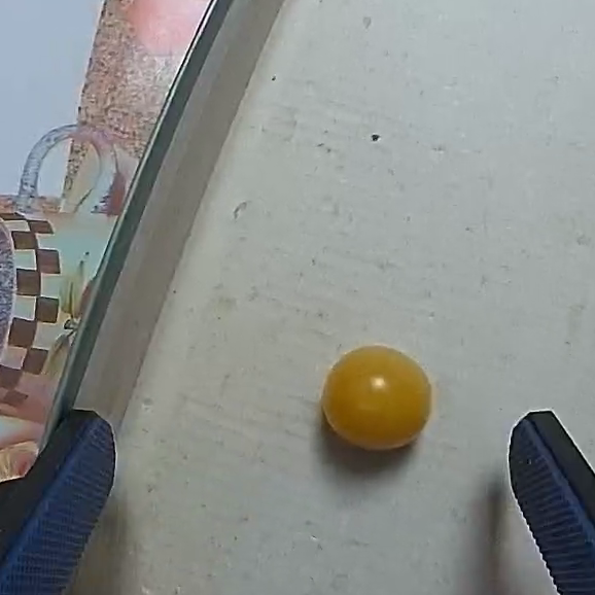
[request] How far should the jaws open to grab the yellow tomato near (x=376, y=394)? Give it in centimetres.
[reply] Approximately 2.2 centimetres
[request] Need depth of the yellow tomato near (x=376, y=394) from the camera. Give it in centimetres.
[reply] Approximately 12.1 centimetres
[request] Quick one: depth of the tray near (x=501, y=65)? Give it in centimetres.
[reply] Approximately 15.5 centimetres
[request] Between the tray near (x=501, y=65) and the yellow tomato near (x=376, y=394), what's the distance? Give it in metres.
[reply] Approximately 0.091 metres
